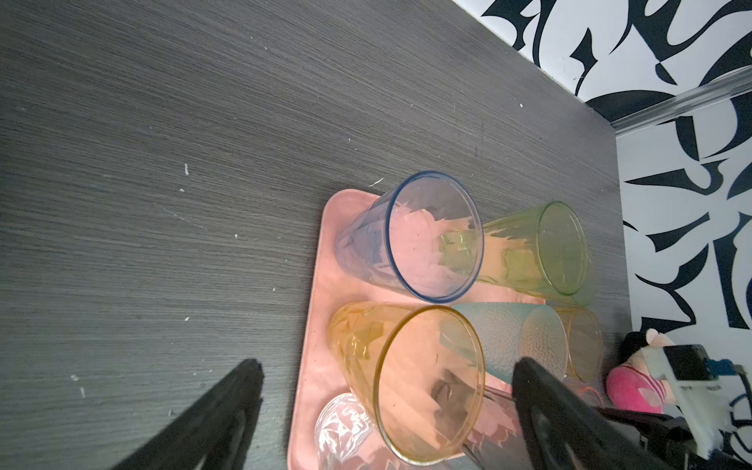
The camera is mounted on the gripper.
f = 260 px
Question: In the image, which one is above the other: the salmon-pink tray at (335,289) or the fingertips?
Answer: the salmon-pink tray at (335,289)

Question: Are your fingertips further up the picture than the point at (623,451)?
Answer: yes

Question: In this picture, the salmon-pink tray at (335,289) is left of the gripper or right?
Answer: left

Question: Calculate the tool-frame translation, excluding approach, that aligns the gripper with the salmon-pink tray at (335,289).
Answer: left: 5.0 cm, down: 9.4 cm

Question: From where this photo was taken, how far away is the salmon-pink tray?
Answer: around 27.8 cm

